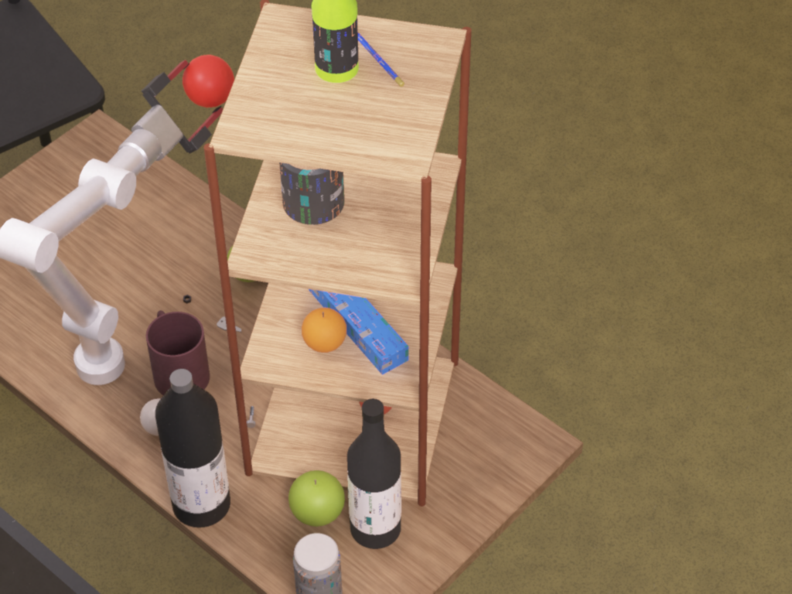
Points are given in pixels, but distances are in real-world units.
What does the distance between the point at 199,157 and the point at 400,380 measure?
193.8 cm

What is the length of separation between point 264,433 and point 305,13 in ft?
2.365

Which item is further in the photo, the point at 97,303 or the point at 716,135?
the point at 716,135

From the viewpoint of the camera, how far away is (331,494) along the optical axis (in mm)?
2534

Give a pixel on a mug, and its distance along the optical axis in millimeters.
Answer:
(173, 343), 2754 millimeters

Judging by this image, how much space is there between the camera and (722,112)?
171.80 inches

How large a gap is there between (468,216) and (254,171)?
21.26 inches

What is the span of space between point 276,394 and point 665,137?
188.2 cm

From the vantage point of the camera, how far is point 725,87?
4.423m

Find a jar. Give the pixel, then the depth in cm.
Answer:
(317, 565), 236.6 cm

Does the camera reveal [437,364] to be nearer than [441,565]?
No

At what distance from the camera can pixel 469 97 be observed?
4.401 metres

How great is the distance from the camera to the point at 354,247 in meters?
2.305

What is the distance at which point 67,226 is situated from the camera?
2.462 metres

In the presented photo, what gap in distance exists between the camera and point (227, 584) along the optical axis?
350.4cm

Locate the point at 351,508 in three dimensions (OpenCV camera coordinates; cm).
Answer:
(-6.4, 30.5, 250.8)

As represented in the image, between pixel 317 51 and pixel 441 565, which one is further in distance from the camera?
pixel 441 565

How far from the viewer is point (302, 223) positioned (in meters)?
2.332

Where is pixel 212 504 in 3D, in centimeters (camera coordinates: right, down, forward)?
(-26.9, 30.4, 254.4)
